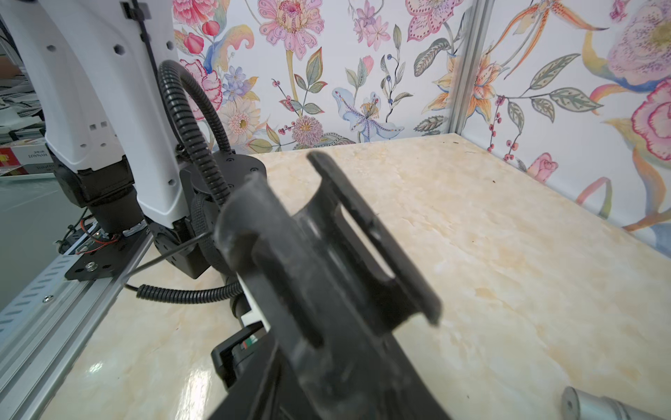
Estimate the distance that separates the surface at (114, 107) and the surface at (142, 70). Report lengths in millimetres. -> 31 mm
How far away does the surface at (282, 86) sit from the point where this was shot? Report lengths in millimetres. -> 613 mm
Estimate, in the real 3D scene, the distance from the surface at (239, 51) to the surface at (123, 112). Report lengths in millimetres. -> 489 mm
Please determine how far apart the surface at (109, 387) and the surface at (282, 86) are. Report lengths in millimetres. -> 597 mm
What distance is the surface at (142, 70) from the camera at? Report lengths in millimetres. -> 165 mm
How much distance separates the camera from the surface at (123, 112)? Report lengths in millimetres. -> 165 mm
Along the viewing direction, how far away is the surface at (239, 51)? Report lengths in millimetres. -> 563 mm
